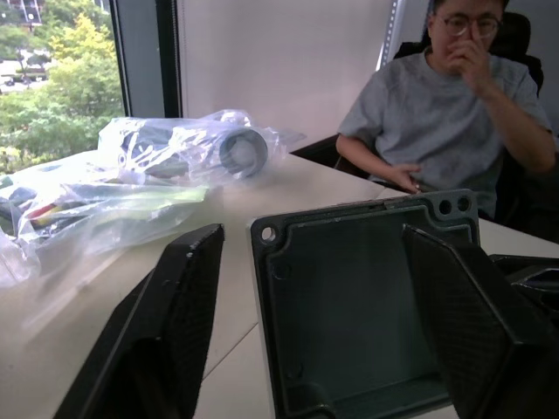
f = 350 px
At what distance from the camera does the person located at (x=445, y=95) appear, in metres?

0.862 m

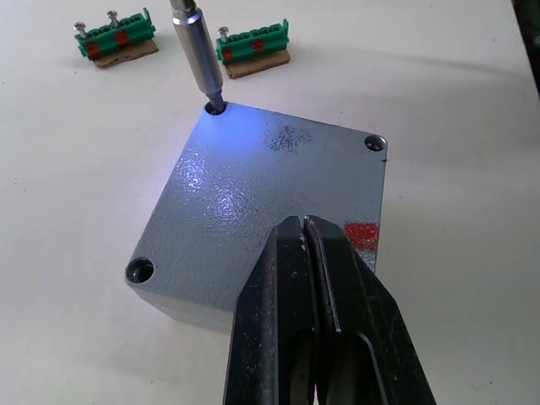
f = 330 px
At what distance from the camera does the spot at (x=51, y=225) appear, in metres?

0.161 m

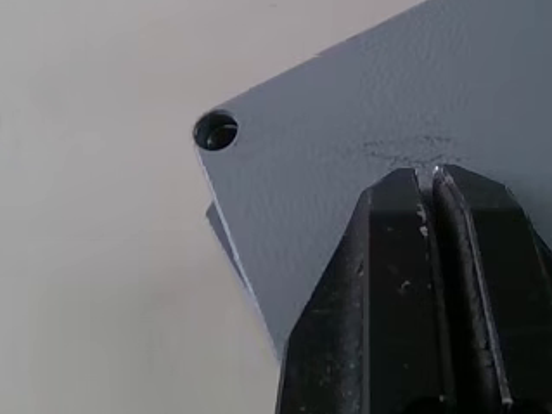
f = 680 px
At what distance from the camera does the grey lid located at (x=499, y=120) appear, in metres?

0.105 m

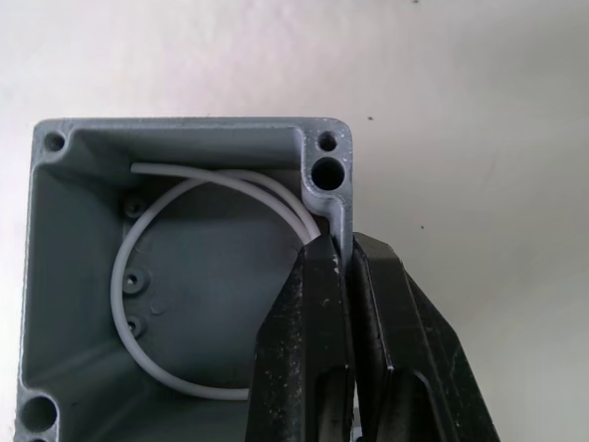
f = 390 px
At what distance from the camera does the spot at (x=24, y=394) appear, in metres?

0.083 m

